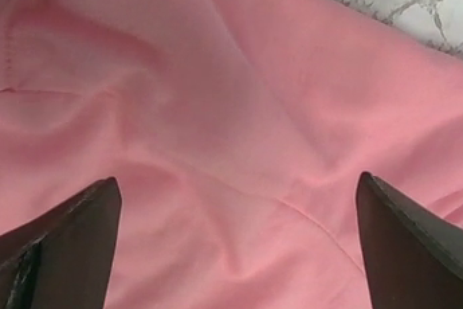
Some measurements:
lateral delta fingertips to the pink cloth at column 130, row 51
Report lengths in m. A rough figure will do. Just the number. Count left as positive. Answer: 0.03
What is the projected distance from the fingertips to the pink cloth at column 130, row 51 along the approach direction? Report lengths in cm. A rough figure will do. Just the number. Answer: 3
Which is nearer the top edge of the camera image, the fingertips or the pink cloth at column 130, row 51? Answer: the pink cloth at column 130, row 51
